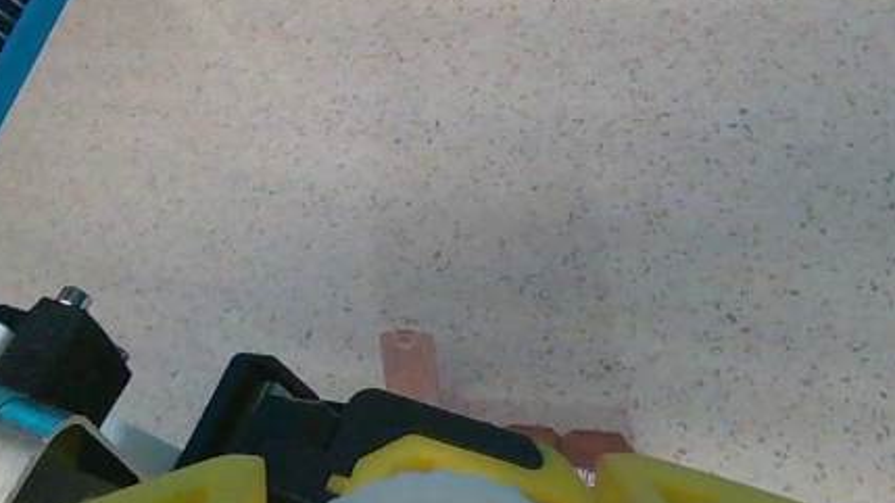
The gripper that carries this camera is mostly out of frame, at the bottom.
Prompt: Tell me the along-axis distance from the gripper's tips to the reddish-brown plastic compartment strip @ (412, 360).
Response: approximately 9.2 inches

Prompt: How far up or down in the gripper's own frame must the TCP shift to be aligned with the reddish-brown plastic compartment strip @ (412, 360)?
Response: 6.4 inches down

